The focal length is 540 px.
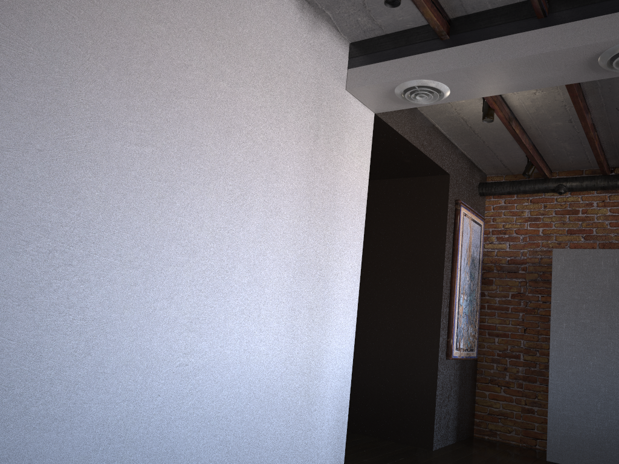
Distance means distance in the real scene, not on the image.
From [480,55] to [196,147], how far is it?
1.64m

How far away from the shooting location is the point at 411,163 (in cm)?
469

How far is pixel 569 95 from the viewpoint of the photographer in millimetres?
3802

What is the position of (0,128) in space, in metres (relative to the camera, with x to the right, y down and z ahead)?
(-0.95, -0.33, 1.65)

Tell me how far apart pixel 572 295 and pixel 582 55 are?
246 centimetres

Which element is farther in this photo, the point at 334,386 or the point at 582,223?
the point at 582,223

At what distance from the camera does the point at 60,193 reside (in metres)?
1.81

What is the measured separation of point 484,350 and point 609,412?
1.44 meters

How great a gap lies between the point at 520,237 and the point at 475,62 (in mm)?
3075

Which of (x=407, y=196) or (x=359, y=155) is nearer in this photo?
(x=359, y=155)

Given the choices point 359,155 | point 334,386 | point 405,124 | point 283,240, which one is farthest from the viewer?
point 405,124

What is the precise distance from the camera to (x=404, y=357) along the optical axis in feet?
15.8

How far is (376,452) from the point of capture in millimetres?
4232

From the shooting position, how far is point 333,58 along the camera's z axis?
325 centimetres

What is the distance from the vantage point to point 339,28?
10.7 feet

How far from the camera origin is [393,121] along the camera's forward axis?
393 cm

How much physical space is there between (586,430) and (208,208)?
3.67m

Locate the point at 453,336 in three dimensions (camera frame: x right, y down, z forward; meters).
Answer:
(1.29, 0.91, 4.80)

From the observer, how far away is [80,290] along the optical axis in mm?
1863

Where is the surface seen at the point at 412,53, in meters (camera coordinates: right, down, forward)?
(0.60, -1.06, 3.13)

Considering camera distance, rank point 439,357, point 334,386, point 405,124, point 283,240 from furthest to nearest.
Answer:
point 439,357 > point 405,124 > point 334,386 > point 283,240

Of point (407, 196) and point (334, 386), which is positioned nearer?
point (334, 386)

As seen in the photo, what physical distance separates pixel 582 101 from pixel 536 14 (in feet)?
4.07
